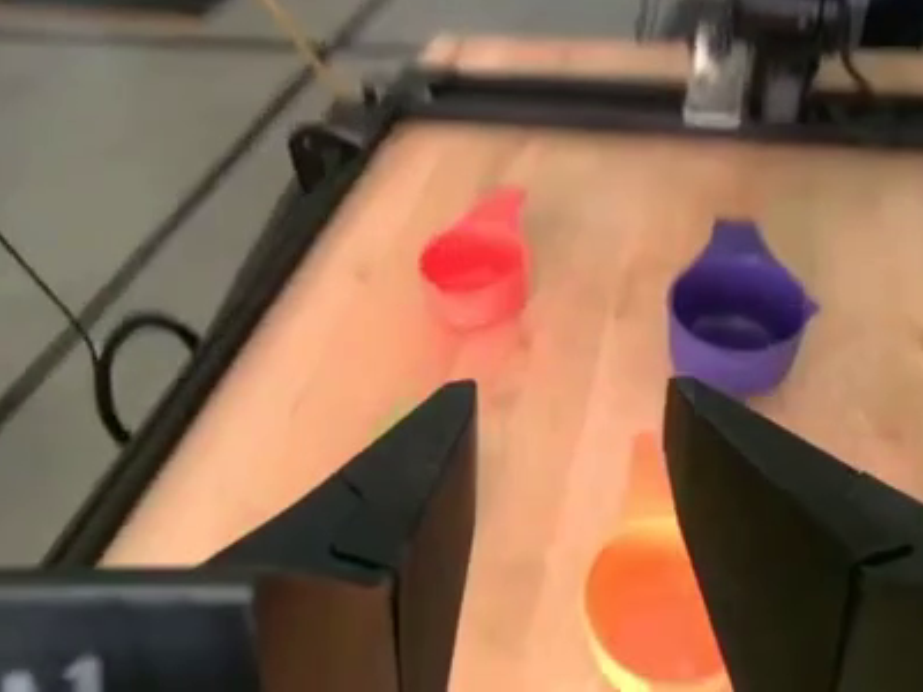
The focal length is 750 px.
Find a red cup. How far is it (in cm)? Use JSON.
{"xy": [471, 261], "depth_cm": 54.6}
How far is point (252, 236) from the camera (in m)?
2.137
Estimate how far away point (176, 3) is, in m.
3.411
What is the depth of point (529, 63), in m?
0.790
